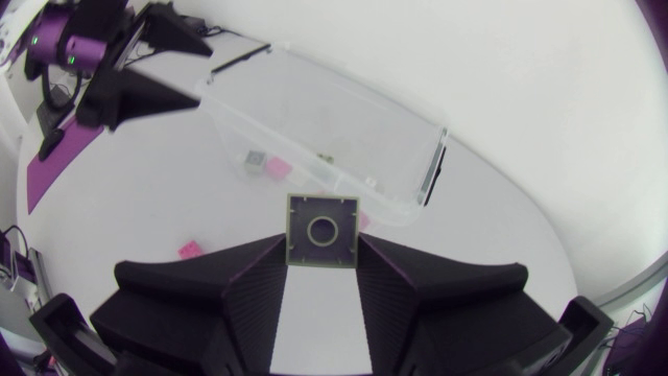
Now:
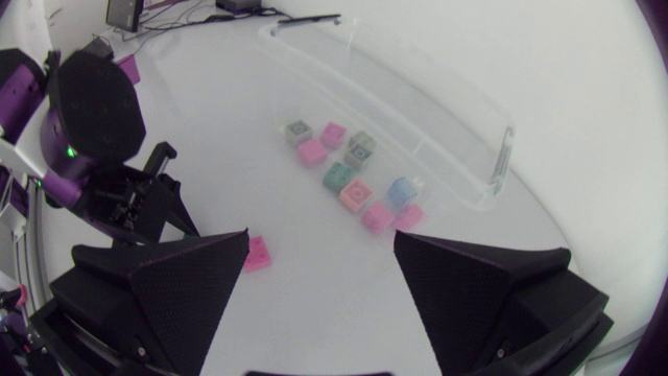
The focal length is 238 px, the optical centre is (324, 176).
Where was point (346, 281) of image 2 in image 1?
[316, 285]
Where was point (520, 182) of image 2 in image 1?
[479, 158]
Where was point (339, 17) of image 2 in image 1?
[270, 46]
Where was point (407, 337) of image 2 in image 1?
hidden
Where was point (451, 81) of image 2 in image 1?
[384, 89]
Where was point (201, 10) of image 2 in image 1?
hidden
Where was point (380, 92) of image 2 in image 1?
[321, 107]
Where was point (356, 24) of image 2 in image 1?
[288, 48]
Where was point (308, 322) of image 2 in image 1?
[291, 324]
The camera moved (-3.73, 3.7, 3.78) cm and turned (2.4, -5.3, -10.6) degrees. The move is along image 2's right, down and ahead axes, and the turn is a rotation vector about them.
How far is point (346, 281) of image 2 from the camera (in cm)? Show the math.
In image 1: (316, 285)
Lens distortion: too large to triangulate
Estimated depth ≈ 25.7 cm
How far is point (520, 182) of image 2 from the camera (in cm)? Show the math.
In image 1: (479, 158)
Lens distortion: too large to triangulate
Estimated depth ≈ 42.9 cm
